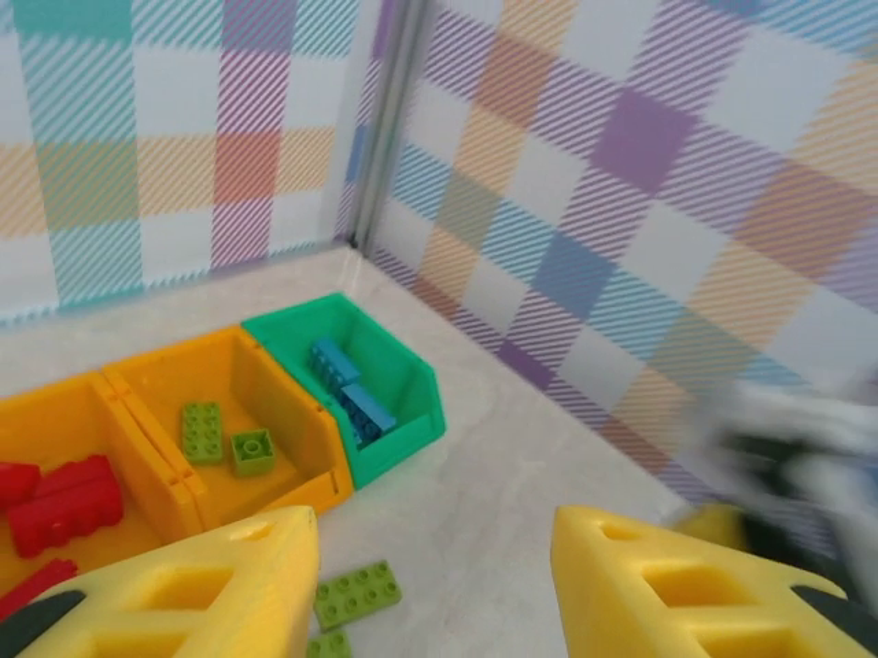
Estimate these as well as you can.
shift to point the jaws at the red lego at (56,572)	23.2 centimeters to the left and 20.7 centimeters down
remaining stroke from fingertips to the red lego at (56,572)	16.3 centimeters
